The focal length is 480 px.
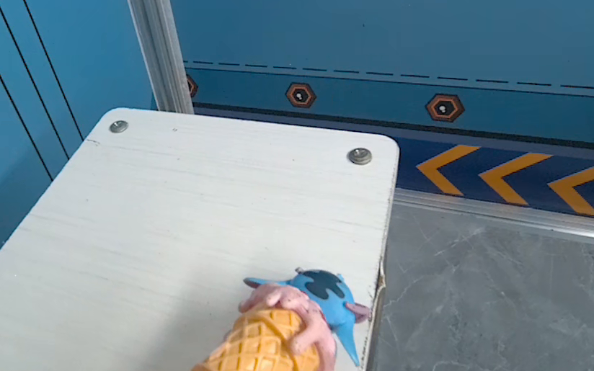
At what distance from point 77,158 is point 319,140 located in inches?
6.12

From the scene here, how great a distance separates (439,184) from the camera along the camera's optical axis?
79.9cm

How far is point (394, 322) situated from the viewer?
0.612 m

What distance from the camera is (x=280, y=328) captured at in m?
0.164

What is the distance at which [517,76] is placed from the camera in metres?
0.651

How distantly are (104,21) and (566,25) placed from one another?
55.1 centimetres

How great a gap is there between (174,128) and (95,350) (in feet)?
0.482

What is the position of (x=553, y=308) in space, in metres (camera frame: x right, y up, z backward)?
(0.278, -0.127, -0.623)

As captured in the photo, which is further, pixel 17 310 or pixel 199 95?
pixel 199 95

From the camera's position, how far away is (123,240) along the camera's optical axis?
24.9 centimetres

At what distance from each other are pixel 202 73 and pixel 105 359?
61.1 centimetres

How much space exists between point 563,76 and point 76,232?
59.4cm

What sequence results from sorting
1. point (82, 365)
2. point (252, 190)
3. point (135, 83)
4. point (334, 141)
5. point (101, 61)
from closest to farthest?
point (82, 365) < point (252, 190) < point (334, 141) < point (101, 61) < point (135, 83)

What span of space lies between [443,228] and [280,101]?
28.7cm

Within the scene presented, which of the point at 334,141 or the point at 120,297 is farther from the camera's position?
the point at 334,141

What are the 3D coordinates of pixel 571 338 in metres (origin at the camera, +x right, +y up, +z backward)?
(0.284, -0.151, -0.600)

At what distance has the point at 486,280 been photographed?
0.649m

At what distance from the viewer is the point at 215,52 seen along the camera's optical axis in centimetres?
73.0

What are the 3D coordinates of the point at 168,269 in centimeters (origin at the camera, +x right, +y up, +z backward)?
(-6.6, -3.9, -23.6)

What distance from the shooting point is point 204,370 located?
0.502ft

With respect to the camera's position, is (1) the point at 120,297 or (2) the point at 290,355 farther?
(1) the point at 120,297

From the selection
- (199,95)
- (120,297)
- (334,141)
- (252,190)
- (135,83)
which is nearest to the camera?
(120,297)

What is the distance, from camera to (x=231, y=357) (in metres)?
0.156
